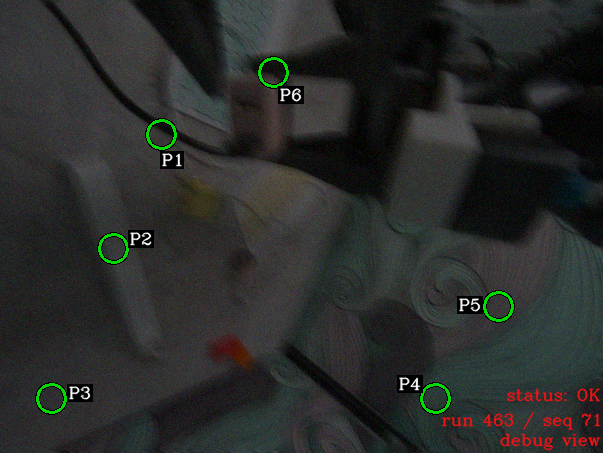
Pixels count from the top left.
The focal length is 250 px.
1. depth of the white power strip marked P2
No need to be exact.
roughly 24 cm
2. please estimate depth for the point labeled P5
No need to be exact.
roughly 62 cm
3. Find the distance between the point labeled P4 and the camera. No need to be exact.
roughly 65 cm
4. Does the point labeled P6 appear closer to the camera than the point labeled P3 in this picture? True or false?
true
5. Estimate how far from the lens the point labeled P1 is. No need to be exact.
roughly 28 cm
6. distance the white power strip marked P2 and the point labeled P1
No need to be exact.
roughly 12 cm
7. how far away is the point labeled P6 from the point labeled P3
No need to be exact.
roughly 40 cm
